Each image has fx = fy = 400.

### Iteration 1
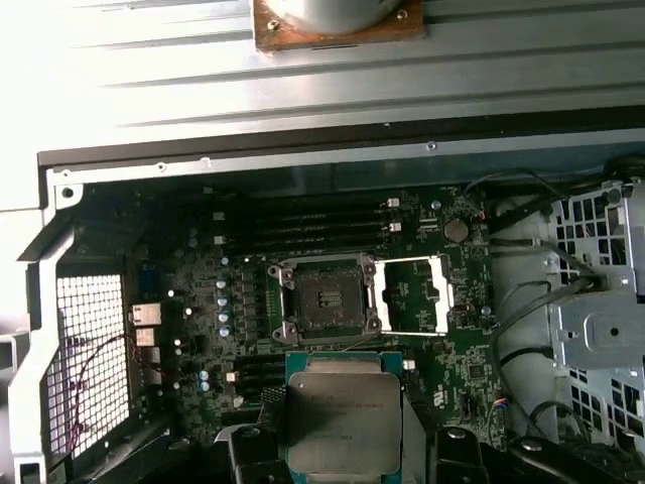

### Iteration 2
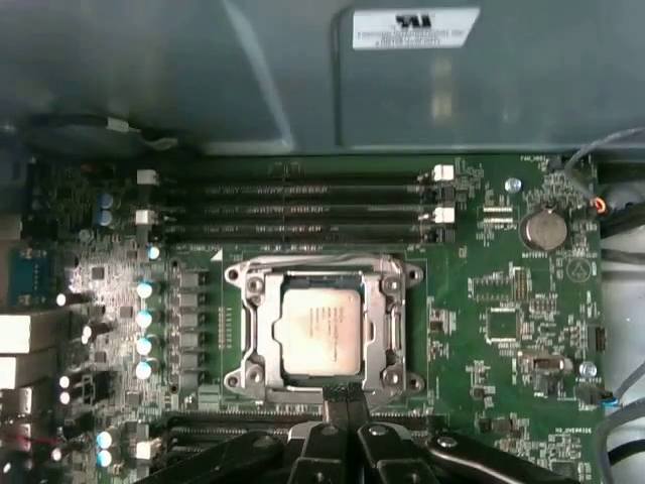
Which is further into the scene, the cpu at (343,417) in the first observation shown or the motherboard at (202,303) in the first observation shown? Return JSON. {"value": "motherboard"}
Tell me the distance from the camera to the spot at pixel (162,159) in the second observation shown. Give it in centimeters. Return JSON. {"value_cm": 21.4}
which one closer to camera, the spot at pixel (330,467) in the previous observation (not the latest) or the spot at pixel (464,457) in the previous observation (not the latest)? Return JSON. {"value": "spot at pixel (464,457) in the previous observation (not the latest)"}
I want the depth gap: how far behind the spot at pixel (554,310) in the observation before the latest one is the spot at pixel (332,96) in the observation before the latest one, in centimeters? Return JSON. {"value_cm": 10.5}
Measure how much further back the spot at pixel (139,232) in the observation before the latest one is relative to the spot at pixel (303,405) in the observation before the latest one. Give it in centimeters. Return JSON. {"value_cm": 15.2}
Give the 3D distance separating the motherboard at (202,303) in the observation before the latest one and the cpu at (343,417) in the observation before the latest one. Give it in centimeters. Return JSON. {"value_cm": 22.9}
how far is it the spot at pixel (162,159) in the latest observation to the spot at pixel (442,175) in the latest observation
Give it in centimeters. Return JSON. {"value_cm": 14.5}
